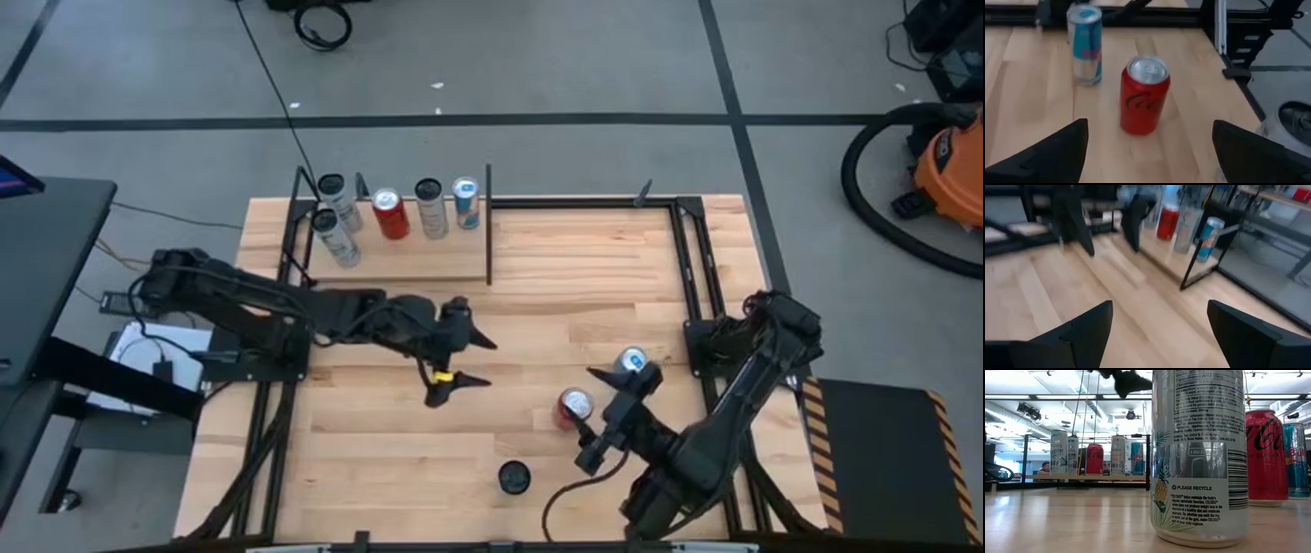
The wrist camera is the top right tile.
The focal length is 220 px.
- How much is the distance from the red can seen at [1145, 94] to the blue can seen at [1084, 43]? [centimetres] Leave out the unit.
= 14.0
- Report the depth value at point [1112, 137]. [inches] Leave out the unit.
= 13.8
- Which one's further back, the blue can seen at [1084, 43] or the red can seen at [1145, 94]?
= blue can
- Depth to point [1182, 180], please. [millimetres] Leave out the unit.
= 322
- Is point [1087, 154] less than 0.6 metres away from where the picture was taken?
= yes
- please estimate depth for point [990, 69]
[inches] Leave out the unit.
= 15.9
